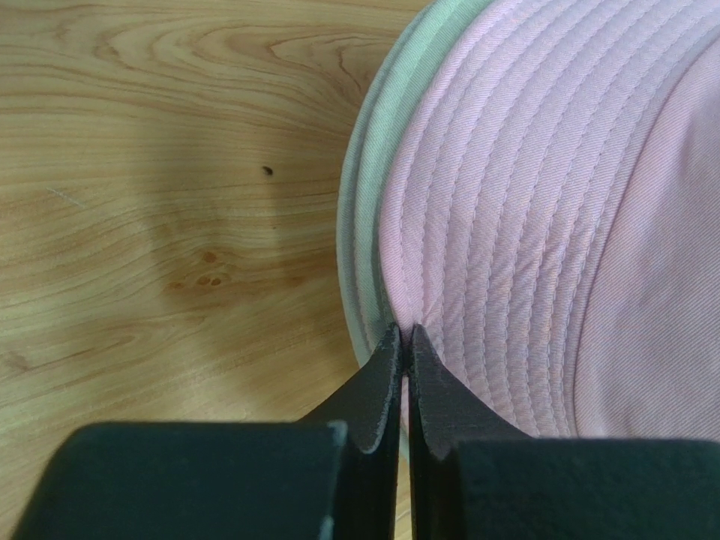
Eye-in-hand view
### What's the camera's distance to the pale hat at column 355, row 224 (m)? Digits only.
0.149

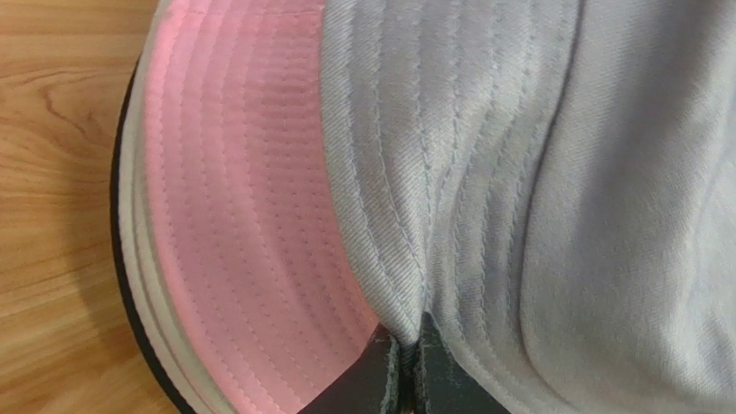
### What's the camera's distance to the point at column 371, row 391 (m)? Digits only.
0.093

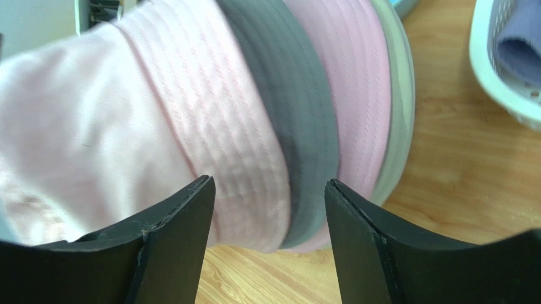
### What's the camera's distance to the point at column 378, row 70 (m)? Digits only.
0.194

